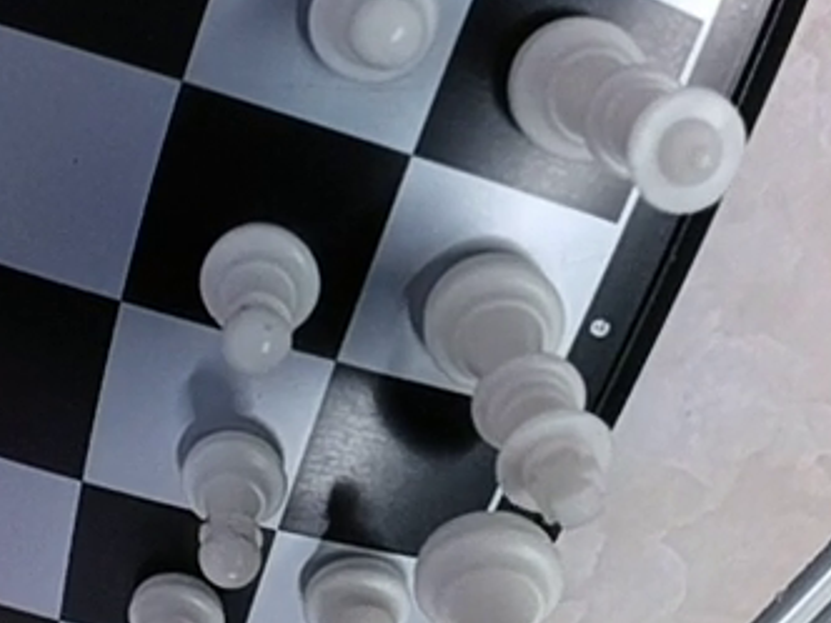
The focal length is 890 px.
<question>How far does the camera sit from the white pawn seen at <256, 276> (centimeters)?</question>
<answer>Close to 10.8 cm.</answer>
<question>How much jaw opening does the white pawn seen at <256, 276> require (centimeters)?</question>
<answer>My estimate is 1.5 cm.</answer>
